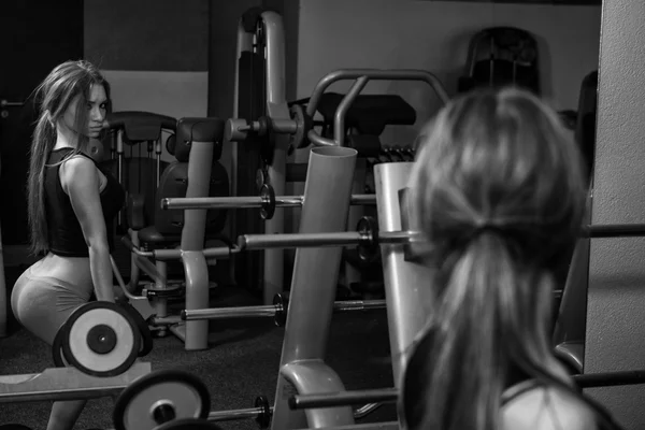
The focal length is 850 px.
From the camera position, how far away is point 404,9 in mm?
5488

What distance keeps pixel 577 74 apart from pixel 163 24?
363 centimetres

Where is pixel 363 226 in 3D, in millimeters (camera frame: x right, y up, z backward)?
(83, -23, -1703)

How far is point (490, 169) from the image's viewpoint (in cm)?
82

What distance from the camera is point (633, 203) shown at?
2037mm

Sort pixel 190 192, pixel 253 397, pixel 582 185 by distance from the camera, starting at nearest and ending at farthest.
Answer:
pixel 582 185 → pixel 253 397 → pixel 190 192

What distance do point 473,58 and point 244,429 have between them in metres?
2.96

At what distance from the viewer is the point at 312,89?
212 inches

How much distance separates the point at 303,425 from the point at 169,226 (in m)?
2.09

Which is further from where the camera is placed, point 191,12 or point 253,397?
point 191,12

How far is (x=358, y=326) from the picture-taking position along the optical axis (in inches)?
178

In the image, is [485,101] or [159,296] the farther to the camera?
[159,296]

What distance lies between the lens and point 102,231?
2258 millimetres

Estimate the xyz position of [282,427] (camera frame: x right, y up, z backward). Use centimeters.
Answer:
(-10, -55, -221)

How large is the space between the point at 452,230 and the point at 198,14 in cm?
509

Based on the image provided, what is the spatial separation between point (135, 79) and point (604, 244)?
398 centimetres

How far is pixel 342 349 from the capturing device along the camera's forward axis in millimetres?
4062

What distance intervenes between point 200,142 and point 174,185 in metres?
0.27

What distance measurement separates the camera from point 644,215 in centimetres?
205

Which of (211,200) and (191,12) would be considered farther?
(191,12)

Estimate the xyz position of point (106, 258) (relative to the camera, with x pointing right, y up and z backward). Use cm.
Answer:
(-58, -12, -228)

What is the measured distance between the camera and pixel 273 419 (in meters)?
2.26

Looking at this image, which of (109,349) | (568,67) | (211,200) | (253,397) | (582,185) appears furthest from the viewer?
(253,397)
